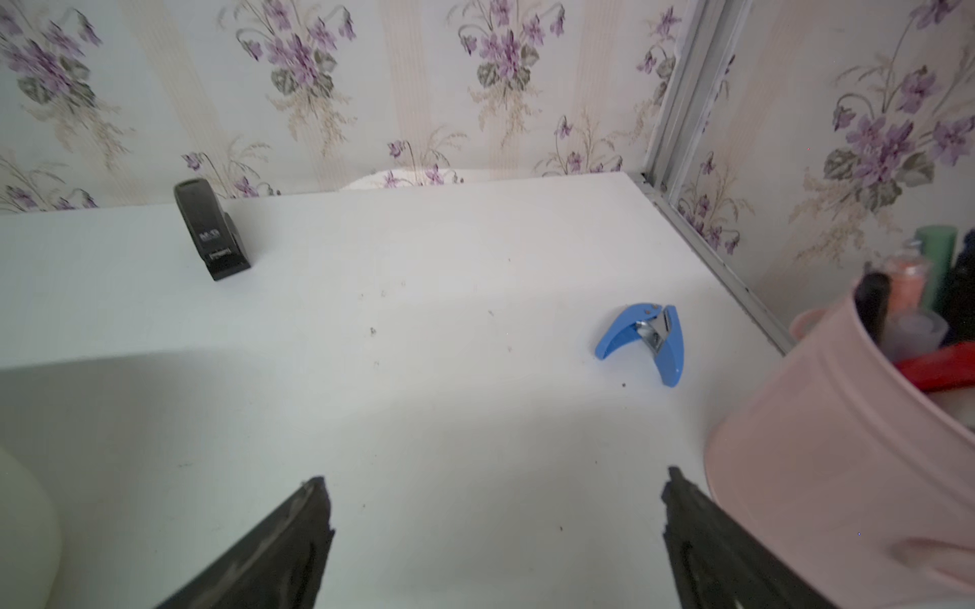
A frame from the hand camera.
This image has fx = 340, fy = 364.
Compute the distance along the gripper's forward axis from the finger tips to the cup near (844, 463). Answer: 0.024 m
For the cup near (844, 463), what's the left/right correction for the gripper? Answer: Right by 0.122 m
